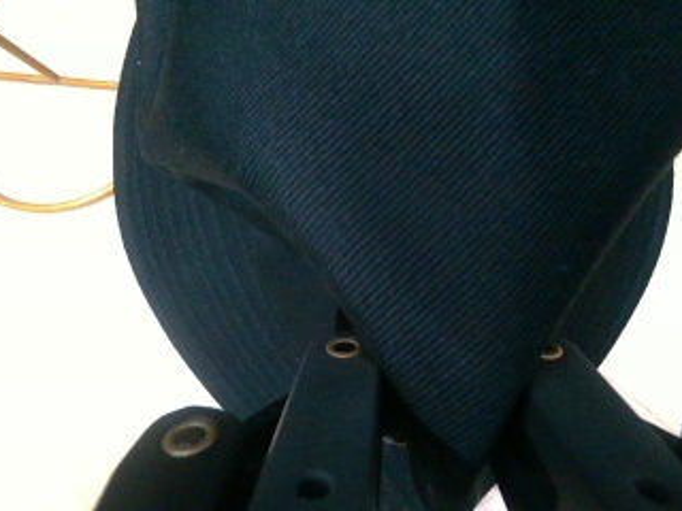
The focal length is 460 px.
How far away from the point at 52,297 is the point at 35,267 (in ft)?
0.069

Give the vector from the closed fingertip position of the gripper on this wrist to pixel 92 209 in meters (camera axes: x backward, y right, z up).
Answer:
(-0.164, -0.159, 0.033)

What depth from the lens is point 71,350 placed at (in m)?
0.265

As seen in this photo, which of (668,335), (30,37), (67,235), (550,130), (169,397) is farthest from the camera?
(30,37)

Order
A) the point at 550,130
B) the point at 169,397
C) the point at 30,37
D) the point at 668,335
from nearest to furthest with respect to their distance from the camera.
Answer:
1. the point at 550,130
2. the point at 668,335
3. the point at 169,397
4. the point at 30,37

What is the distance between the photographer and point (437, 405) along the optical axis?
0.073m

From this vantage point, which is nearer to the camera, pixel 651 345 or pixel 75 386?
pixel 651 345

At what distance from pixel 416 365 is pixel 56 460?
26.4cm

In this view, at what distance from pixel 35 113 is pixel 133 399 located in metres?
0.182

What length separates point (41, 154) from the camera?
0.285 meters

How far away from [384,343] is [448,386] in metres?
0.012

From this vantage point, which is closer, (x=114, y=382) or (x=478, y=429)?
(x=478, y=429)

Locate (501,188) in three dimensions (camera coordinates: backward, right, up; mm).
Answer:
(-67, 24, 10)

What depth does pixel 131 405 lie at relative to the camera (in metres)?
0.256

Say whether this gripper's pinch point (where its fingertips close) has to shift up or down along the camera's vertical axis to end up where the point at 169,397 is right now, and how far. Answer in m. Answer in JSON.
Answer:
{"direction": "down", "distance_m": 0.069}

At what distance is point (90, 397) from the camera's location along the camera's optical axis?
0.260m

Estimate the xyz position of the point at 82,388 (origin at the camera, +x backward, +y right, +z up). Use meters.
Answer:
(-0.261, -0.141, -0.073)

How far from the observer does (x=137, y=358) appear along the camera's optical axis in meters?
0.259

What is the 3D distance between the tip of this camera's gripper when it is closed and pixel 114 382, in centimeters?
21.2

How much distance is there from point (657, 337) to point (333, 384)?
21.7 cm

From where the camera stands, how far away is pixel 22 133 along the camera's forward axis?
28.9 cm

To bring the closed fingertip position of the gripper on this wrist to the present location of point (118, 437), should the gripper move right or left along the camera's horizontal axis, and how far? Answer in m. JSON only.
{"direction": "left", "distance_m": 0.134}

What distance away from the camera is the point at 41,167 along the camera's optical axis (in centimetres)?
28.4

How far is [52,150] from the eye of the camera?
28.4 centimetres

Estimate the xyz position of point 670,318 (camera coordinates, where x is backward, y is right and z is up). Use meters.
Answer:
(-0.219, 0.164, -0.031)

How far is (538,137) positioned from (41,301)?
0.290m

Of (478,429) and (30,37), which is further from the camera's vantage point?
(30,37)
